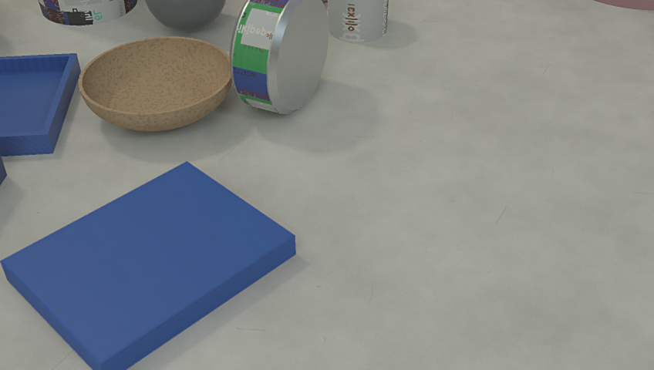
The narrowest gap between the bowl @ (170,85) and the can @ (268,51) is 0.5 centimeters.
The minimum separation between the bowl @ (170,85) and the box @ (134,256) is 3.7 centimeters.
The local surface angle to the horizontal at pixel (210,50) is 81°.
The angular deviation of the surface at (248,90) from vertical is 15°.
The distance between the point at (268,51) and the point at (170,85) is 10.8 centimeters.
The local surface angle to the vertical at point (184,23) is 29°.
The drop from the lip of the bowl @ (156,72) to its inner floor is 2.2 centimeters.
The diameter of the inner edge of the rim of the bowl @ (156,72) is 10.0 centimeters.
